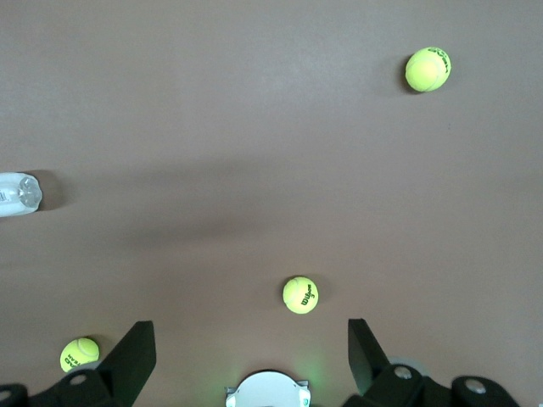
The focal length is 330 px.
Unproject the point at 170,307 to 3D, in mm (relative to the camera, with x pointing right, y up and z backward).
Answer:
(-211, -209, -667)

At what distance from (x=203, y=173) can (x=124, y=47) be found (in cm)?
24.0

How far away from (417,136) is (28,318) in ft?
2.76

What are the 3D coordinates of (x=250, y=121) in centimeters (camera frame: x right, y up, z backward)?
(-4.0, 14.5, -57.0)

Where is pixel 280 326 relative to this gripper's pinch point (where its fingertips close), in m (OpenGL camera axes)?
(0.025, -0.196, -0.523)

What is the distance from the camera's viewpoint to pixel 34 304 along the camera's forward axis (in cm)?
65.7

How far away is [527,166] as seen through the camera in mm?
605

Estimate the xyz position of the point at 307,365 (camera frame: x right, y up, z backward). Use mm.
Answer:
(74, -351, -715)

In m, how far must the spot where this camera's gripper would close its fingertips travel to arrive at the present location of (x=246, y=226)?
0.46

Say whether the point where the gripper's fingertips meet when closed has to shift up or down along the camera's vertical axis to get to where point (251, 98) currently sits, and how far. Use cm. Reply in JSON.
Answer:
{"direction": "up", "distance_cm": 24.1}

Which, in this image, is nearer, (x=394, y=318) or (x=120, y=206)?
(x=120, y=206)

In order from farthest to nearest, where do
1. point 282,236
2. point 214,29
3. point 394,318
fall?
point 394,318 → point 282,236 → point 214,29

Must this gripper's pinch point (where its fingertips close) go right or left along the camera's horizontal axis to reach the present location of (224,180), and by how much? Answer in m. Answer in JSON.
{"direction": "left", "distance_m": 0.079}

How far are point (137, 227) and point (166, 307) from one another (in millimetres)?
177

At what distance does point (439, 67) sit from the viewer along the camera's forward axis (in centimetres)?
49.6

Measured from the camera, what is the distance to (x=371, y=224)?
62.9cm

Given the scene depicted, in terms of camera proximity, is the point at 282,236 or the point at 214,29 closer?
the point at 214,29

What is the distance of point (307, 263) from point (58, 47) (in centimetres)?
57.0

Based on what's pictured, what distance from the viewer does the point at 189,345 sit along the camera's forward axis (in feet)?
2.27

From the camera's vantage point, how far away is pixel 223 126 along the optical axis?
571 mm

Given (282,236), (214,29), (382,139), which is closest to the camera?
(214,29)

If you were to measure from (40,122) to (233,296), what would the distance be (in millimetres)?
471

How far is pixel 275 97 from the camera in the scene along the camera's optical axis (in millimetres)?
560

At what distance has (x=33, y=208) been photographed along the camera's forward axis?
1.835ft

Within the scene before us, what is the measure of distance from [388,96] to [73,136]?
55.2 centimetres

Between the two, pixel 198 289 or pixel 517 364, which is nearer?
pixel 198 289

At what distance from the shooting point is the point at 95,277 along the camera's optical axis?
644mm
